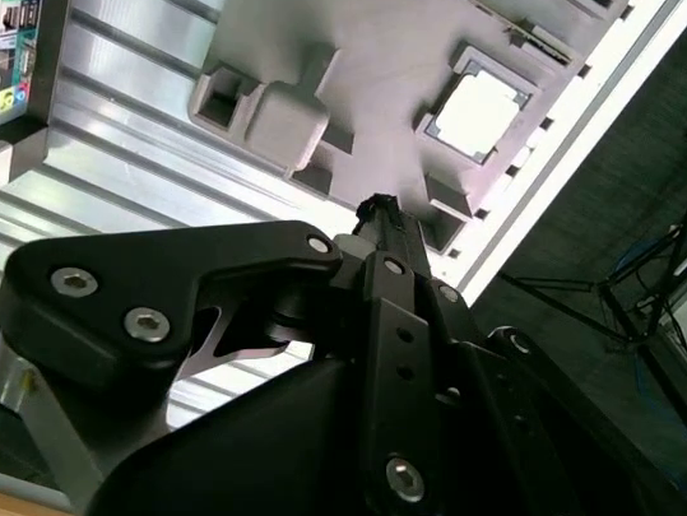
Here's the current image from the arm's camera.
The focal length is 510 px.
Prompt: quick q: pixel (x=431, y=317) farther from cam than pixel (x=403, y=507)?
Response: yes

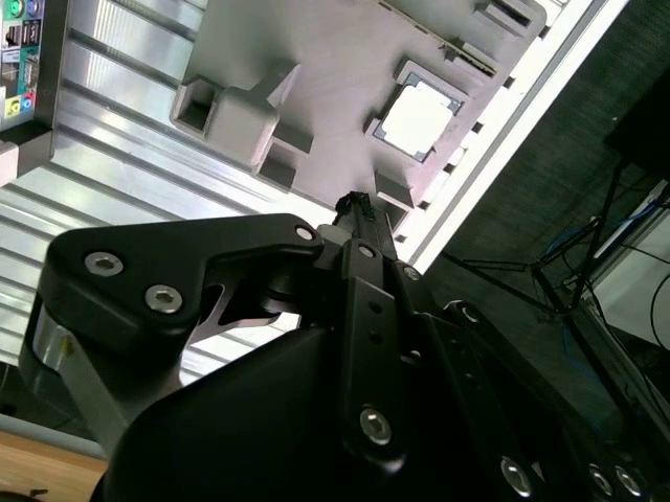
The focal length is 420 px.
Prompt: quick q: pixel (x=608, y=429) farther from cam than pixel (x=246, y=87)?
Response: yes

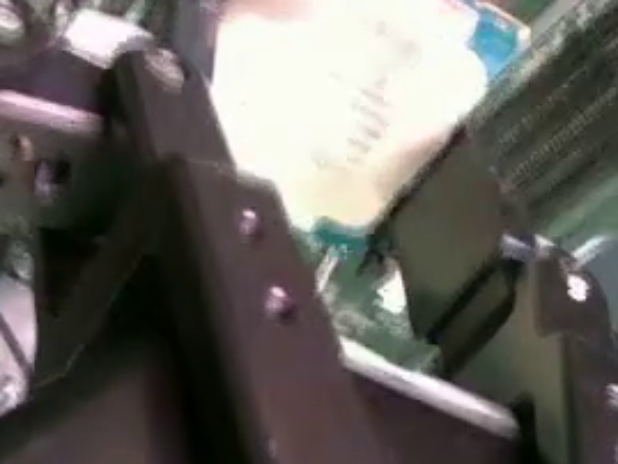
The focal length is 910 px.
Prompt: quick q: pixel (x=242, y=244) farther from cam than pixel (x=469, y=265)?
Response: no

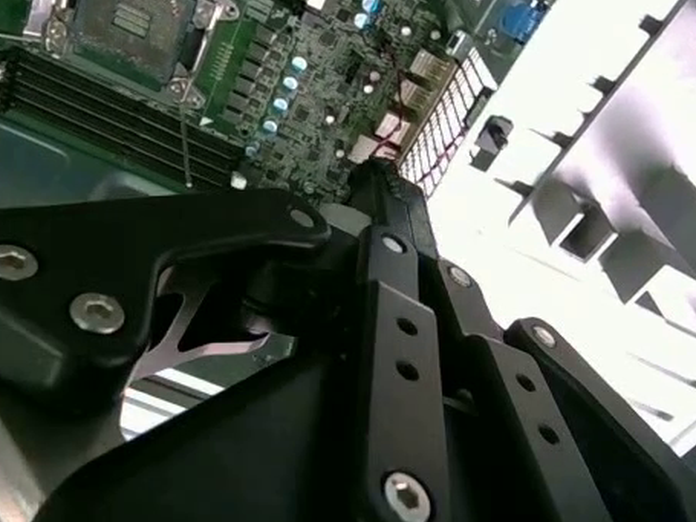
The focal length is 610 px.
Prompt: quick q: pixel (x=604, y=155) farther from cam than pixel (x=17, y=294)?
Response: yes

